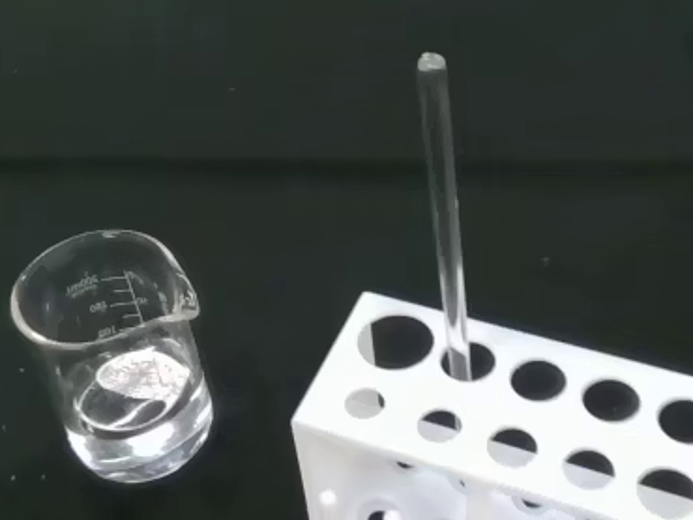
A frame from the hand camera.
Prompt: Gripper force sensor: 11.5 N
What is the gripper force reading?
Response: The gripper force reading is 11.5 N.

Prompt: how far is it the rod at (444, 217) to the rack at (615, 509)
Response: 11.9 centimeters

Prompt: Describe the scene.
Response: A clear glass beaker with measurement markings sits on a dark surface. To its right is a white rack with round holes, and a clear rod stands upright in one of them.

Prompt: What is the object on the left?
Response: A clear glass beaker

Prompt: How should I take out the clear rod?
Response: Grip it gently and pull it straight up along its length so it doesn't snap against the hole.

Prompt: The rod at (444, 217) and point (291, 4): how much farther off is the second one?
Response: 41.9 centimeters

